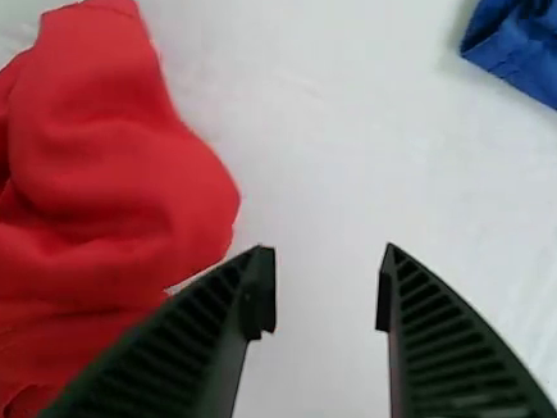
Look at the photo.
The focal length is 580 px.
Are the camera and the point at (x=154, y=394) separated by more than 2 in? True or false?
True.
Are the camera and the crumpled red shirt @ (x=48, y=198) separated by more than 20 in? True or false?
False.
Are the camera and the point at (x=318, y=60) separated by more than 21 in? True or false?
False.
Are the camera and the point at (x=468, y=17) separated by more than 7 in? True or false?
True.
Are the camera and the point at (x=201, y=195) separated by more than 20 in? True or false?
False.
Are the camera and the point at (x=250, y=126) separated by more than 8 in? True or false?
True.
